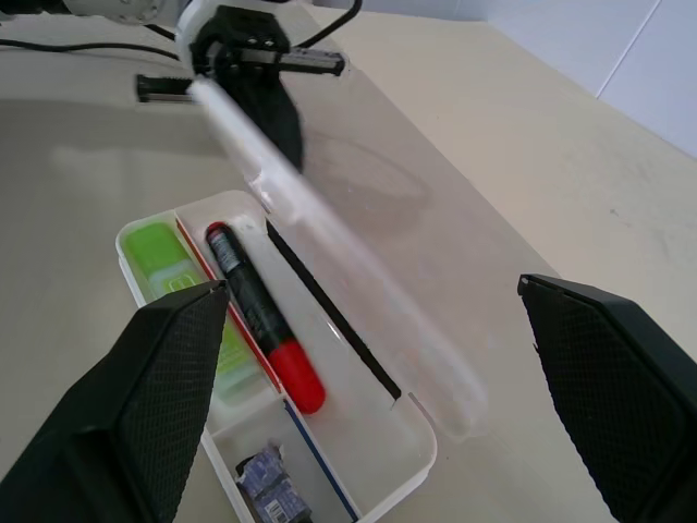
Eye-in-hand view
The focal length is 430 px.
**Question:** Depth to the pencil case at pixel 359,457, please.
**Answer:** 0.202 m

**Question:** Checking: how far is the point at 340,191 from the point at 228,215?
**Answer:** 0.094 m

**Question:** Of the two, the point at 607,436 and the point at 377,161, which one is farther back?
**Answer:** the point at 377,161

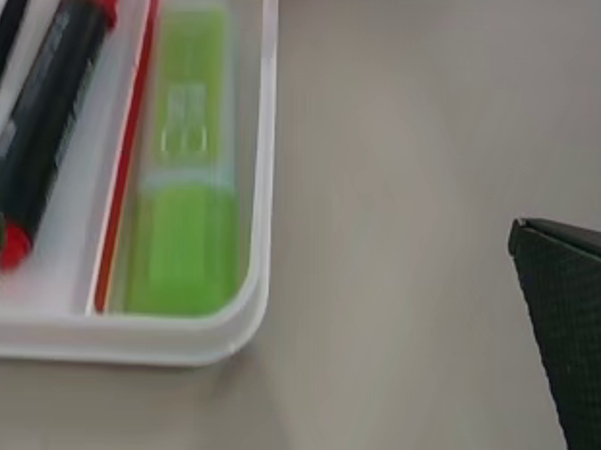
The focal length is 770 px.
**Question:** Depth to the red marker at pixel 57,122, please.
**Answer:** 0.205 m

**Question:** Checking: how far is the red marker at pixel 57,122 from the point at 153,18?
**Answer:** 0.053 m

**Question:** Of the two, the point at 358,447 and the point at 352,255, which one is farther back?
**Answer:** the point at 352,255

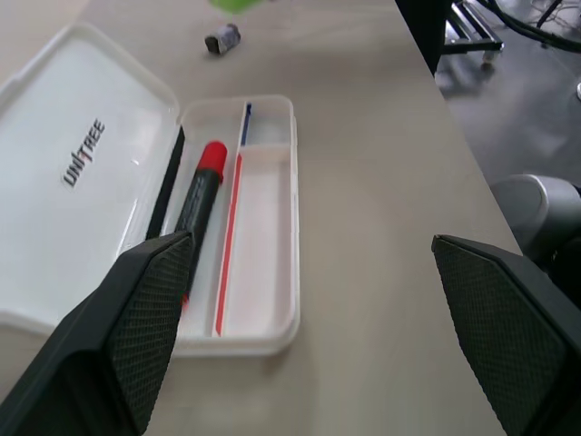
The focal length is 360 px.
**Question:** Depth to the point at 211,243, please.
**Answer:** 0.214 m

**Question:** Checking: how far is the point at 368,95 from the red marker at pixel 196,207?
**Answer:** 0.179 m

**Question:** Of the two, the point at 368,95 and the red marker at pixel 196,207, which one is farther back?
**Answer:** the point at 368,95

